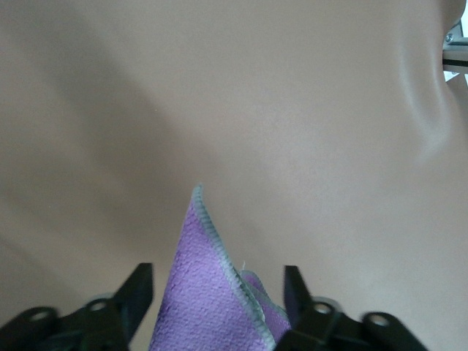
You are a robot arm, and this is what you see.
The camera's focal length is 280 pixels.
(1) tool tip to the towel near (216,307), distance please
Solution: 3.1 centimetres
